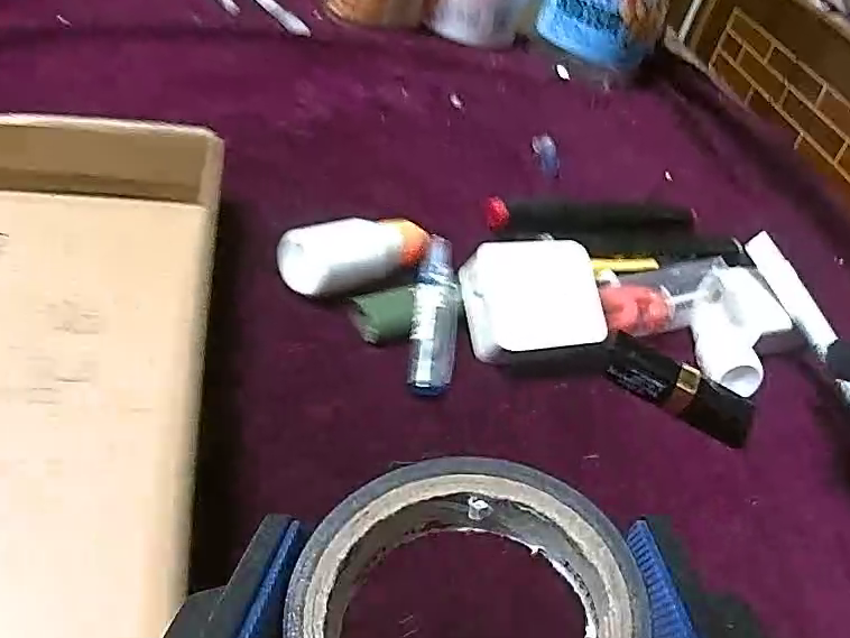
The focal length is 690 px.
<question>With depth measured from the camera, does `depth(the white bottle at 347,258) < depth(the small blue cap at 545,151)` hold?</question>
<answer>Yes</answer>
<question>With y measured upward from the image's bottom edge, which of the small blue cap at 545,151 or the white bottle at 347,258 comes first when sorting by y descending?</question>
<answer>The small blue cap</answer>
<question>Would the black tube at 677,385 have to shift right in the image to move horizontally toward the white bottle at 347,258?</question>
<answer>No</answer>
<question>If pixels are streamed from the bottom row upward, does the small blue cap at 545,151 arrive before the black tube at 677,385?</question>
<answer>No</answer>
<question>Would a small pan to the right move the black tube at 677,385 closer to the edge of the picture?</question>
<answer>No</answer>
